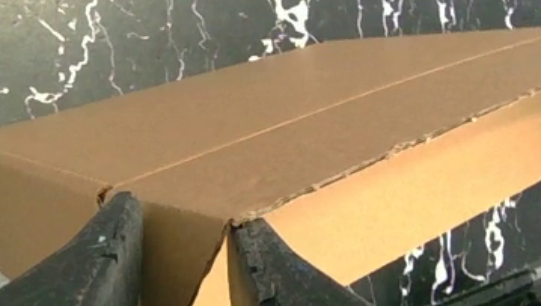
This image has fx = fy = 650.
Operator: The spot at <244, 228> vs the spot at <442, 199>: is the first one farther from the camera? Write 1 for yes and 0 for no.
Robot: 0
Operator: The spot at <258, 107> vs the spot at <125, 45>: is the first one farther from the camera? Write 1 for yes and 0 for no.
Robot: 0
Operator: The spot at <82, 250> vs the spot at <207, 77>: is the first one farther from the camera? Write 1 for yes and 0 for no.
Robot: 0
